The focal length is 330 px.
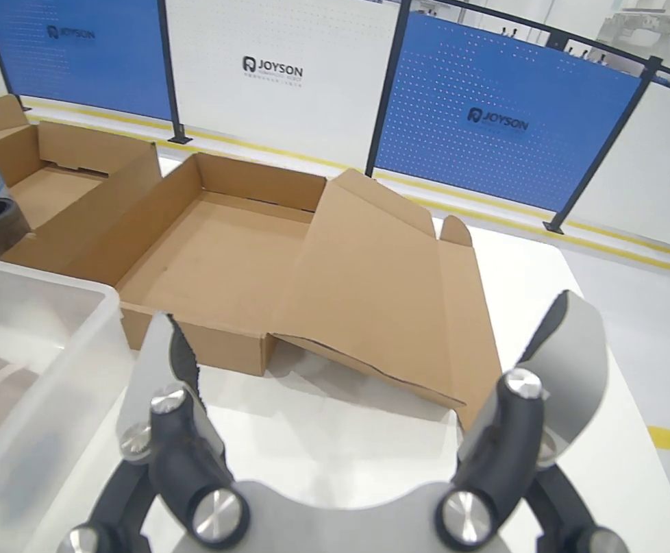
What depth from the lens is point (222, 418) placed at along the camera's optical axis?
0.29 metres

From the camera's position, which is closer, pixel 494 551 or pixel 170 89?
pixel 494 551

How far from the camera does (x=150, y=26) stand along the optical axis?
7.152 ft

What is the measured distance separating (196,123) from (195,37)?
0.57 m

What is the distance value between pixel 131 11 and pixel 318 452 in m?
2.95

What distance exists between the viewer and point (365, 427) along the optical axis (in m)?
0.30

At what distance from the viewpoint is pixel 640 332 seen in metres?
1.64

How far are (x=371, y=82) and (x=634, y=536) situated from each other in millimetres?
2394

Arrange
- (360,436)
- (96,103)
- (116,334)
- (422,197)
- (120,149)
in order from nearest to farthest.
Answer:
(116,334)
(360,436)
(120,149)
(422,197)
(96,103)

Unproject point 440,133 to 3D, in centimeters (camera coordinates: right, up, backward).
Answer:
(72.0, 96.8, -223.9)

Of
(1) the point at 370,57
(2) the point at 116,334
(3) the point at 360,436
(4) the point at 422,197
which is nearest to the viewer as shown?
(2) the point at 116,334

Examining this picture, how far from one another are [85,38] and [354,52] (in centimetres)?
191.6

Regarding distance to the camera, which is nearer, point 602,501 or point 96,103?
point 602,501

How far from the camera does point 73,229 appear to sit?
1.320ft

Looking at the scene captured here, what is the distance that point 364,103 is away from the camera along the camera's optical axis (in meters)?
2.23

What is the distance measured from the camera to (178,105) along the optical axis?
2.50 m

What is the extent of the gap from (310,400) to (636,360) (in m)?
1.94

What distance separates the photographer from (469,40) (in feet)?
6.16

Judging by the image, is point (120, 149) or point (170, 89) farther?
point (170, 89)

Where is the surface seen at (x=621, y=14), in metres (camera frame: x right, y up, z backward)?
(2.185, 2.014, -2.317)

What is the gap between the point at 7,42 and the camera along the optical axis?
2.42m

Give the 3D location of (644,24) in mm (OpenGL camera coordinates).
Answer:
(2376, 1954, -2299)

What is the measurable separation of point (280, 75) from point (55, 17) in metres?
1.67
